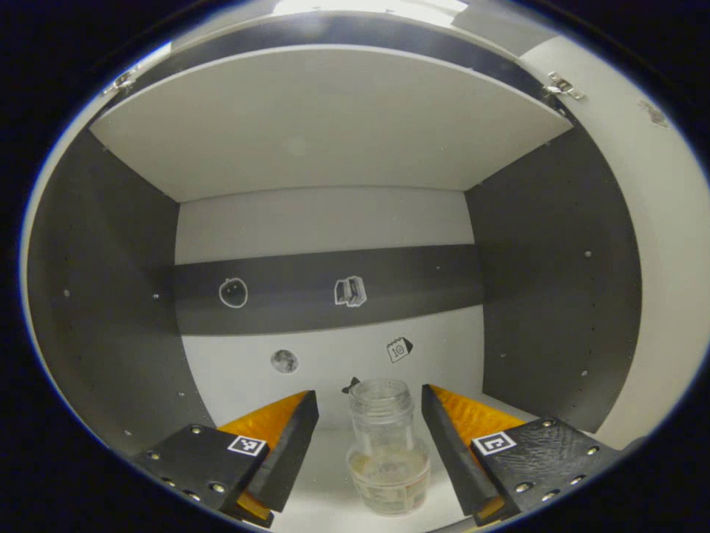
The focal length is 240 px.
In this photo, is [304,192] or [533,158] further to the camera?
[304,192]

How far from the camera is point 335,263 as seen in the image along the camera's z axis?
0.343 metres

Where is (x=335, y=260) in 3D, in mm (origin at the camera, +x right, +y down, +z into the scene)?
(-29, -9, 344)

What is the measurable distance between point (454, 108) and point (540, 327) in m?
0.327

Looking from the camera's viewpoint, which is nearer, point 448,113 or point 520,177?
point 448,113

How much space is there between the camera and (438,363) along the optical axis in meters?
0.348

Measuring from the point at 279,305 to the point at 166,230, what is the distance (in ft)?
0.742

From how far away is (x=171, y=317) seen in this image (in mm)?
267

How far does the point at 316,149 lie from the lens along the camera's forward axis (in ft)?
0.799

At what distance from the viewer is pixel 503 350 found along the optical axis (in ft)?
1.049

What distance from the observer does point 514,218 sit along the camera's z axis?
283 millimetres

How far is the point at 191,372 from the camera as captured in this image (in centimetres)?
27.7

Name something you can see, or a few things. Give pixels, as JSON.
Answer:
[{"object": "uncapped clear glass bottle", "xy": [387, 451]}, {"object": "cabinet floor", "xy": [328, 474]}]

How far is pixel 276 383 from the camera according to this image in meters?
0.301

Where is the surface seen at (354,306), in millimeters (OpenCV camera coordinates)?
(-1, 66, 339)

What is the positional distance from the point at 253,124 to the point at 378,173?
197 millimetres

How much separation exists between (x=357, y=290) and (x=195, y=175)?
30.0cm

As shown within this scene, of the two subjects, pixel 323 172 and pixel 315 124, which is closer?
pixel 315 124
